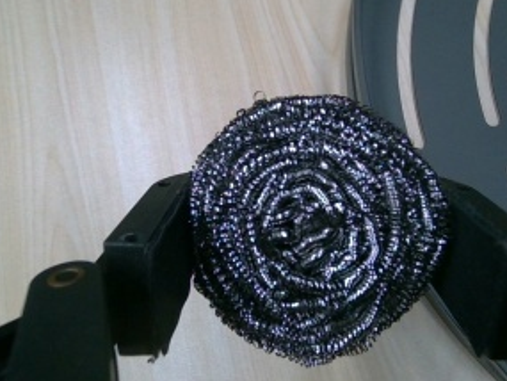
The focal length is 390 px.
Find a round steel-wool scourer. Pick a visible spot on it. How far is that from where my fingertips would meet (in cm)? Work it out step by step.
Where the fingertips would meet: at (300, 193), depth ≈ 11.2 cm
Round steel-wool scourer: at (319, 205), depth ≈ 6.6 cm
Forward = object depth − fingertip depth = 6.6 − 11.2 = -4.6 cm
Right of the fingertips ≈ 0.0 cm
Down from the fingertips ≈ -0.1 cm
Straight-line distance = √(forward² + right² + down²) = √((-4.6)² + 0.0² + (-0.1)²) = 4.6 cm
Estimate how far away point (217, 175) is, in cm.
7.3
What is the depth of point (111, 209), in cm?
20.9
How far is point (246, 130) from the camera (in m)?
0.073
